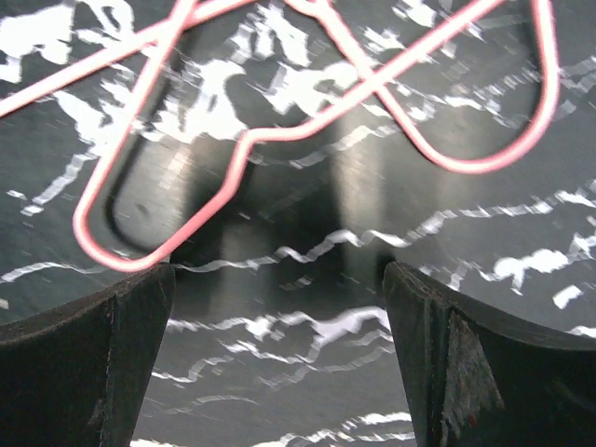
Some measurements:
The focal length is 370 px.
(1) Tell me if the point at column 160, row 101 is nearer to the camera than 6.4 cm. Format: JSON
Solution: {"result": false}
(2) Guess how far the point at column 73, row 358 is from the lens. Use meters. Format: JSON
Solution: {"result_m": 0.078}
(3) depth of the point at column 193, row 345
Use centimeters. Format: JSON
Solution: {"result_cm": 16.2}
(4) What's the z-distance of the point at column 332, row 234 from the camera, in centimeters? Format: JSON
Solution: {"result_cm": 14.9}
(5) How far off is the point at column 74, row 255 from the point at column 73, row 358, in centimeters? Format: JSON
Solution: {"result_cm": 8.8}
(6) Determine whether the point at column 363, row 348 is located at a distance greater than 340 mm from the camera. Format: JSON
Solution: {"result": false}
